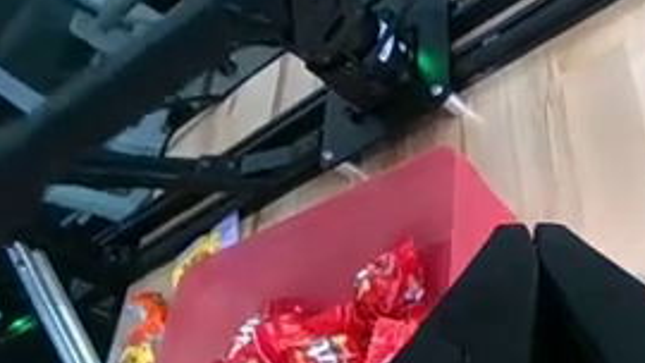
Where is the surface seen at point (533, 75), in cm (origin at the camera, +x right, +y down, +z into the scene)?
(13.8, -6.9, 48.7)

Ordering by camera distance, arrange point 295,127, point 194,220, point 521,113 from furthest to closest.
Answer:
point 194,220, point 295,127, point 521,113

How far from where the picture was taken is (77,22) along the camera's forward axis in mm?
1978

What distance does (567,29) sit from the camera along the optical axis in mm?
482

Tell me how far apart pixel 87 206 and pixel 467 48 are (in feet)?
1.42

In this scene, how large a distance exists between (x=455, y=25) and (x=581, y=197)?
0.19m

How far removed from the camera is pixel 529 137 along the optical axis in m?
0.47

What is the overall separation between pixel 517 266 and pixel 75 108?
1.412ft

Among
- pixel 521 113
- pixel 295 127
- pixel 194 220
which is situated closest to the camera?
pixel 521 113

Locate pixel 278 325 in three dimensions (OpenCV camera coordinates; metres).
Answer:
(-0.023, 0.086, 0.484)

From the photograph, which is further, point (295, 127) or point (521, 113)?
point (295, 127)

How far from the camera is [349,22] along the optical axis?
0.51m

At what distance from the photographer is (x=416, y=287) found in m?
0.45

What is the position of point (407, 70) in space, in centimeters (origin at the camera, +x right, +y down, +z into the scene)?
(6.1, -7.9, 54.2)

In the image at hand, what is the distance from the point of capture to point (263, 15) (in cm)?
48.6

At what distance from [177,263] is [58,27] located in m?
1.41

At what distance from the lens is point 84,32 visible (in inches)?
77.44

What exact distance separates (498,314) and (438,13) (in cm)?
50.4

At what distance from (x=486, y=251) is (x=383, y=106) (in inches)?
18.51

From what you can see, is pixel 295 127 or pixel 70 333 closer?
pixel 295 127

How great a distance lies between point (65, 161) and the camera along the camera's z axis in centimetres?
49.1

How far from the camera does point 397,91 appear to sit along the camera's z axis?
0.55 m
